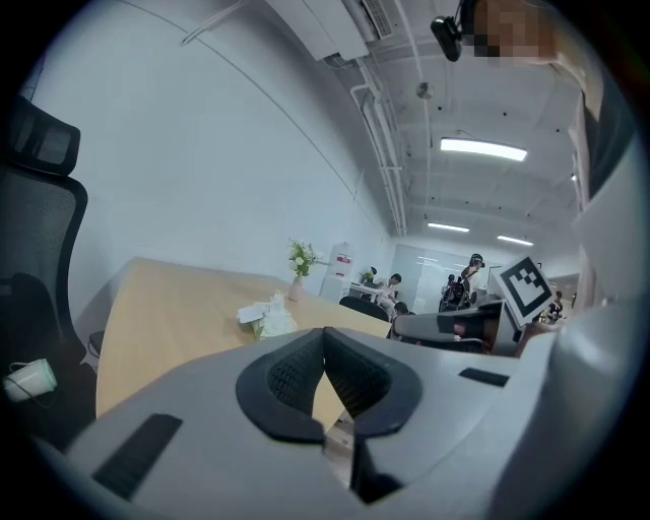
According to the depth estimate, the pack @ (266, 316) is 0.35 m from the camera.
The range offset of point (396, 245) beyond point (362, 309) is 3.79 m.
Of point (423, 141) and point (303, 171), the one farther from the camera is point (423, 141).
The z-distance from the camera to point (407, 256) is 4.70 m.
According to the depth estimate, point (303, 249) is 0.67 m from the camera.
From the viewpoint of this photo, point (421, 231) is 4.61 m away.
